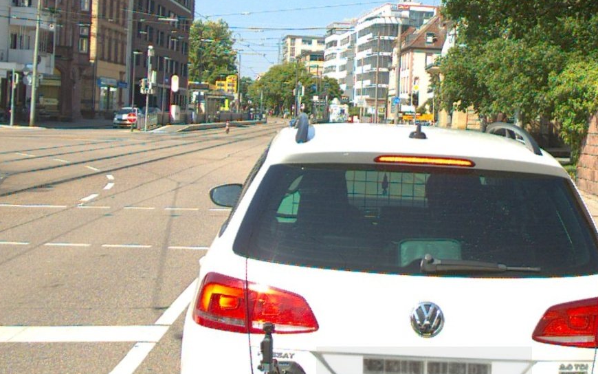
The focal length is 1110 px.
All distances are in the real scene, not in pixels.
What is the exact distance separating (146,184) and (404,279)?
1934 centimetres

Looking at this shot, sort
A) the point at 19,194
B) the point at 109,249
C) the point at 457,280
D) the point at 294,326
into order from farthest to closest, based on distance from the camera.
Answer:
the point at 19,194, the point at 109,249, the point at 294,326, the point at 457,280

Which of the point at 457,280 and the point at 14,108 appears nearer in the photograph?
the point at 457,280

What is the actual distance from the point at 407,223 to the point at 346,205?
0.70 ft

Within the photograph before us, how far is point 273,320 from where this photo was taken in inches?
146

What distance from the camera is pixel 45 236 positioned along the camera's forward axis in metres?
13.2

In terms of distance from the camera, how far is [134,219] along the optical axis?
592 inches

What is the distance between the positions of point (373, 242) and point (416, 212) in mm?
226

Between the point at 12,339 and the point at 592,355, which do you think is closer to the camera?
the point at 592,355

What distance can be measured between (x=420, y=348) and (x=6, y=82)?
2987 inches

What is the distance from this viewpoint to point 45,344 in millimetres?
7205

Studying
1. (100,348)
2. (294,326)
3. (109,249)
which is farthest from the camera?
(109,249)

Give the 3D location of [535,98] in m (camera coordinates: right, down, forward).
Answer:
(8.10, -2.86, 37.44)

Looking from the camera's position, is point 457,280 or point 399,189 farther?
point 399,189

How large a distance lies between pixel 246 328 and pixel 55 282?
6.38 meters

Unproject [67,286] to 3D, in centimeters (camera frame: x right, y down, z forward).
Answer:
(-193, 79, 956)

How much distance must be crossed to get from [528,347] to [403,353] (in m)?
0.40

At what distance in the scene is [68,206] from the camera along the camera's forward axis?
1703 cm

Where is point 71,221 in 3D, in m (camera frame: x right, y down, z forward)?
(-2.96, 0.42, 14.84)

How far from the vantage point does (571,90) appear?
21.8 m

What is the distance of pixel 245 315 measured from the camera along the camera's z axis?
3.75m

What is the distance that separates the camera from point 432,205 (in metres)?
3.73

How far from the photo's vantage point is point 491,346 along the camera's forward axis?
3564mm
